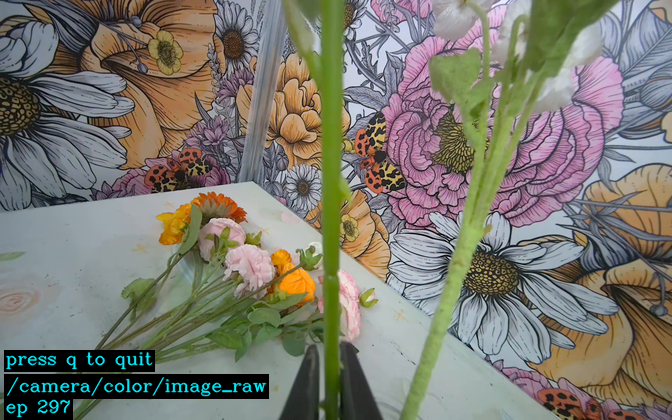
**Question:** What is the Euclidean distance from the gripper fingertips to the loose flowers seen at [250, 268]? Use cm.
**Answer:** ~27 centimeters

